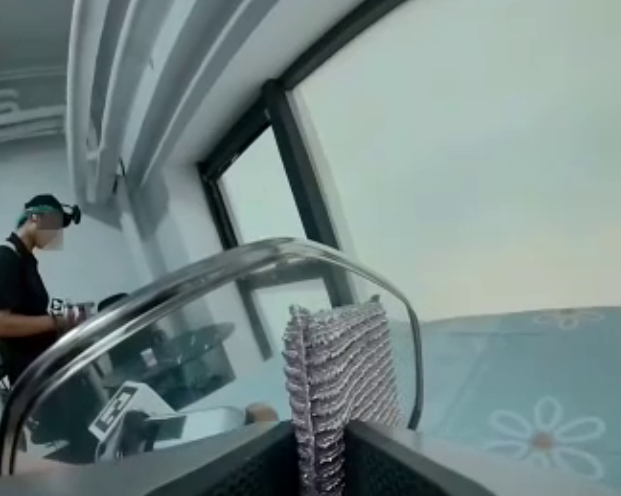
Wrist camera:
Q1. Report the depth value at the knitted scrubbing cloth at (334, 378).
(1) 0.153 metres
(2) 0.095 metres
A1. (2)

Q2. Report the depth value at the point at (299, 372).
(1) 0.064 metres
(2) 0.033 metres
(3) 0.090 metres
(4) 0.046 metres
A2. (3)

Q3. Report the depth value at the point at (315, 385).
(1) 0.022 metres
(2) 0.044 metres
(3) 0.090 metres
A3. (3)

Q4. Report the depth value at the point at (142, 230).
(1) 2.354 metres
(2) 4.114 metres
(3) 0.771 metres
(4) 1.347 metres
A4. (1)

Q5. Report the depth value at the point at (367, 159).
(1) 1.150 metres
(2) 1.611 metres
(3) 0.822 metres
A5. (1)

